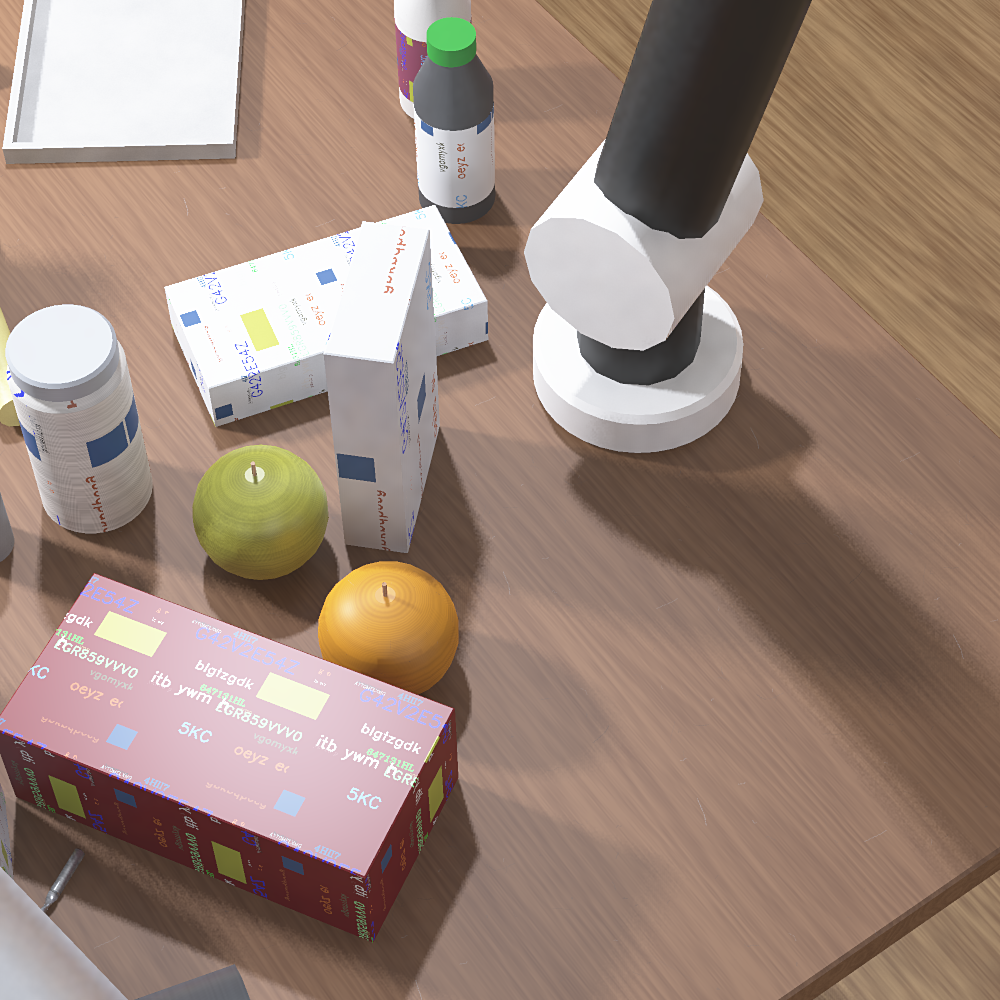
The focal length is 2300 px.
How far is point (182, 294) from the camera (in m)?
1.401
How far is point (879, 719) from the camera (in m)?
1.261
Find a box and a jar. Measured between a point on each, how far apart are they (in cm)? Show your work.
Box: at (231, 754), depth ≈ 116.8 cm
Jar: at (79, 418), depth ≈ 125.1 cm
Offset across the image ≈ 19.6 cm
Depth offset = 125.1 - 116.8 = 8.3 cm
Total distance = √(offset across the image² + depth offset²) = √(19.6² + 8.3²) = 21.3 cm
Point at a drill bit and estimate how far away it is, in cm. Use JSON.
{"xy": [63, 878], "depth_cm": 120.2}
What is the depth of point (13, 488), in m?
1.362
